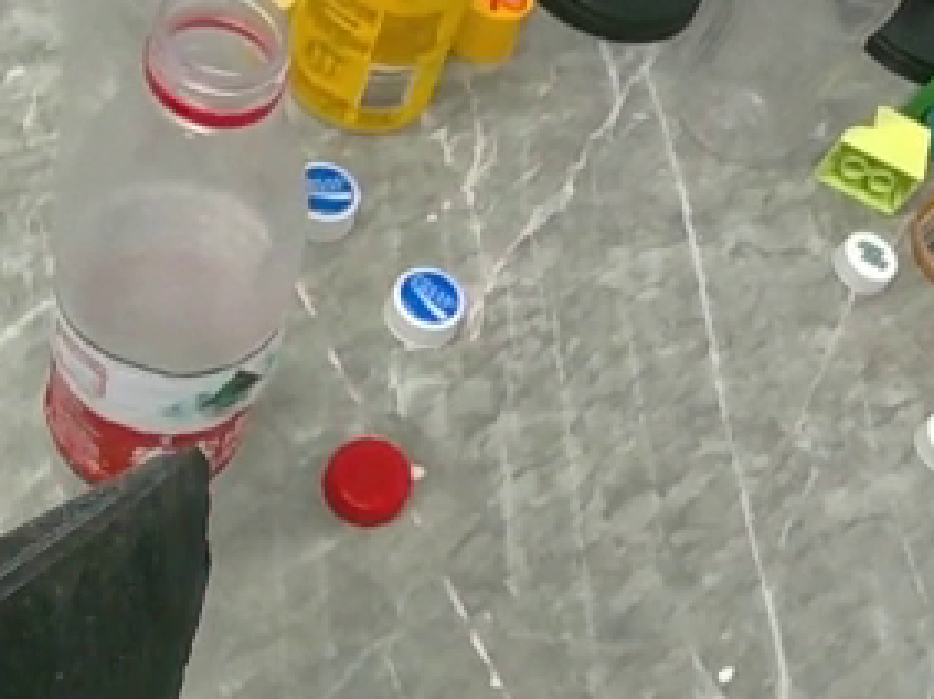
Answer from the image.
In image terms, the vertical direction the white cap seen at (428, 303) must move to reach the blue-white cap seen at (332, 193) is up.
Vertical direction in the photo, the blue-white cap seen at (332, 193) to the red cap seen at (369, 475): down.
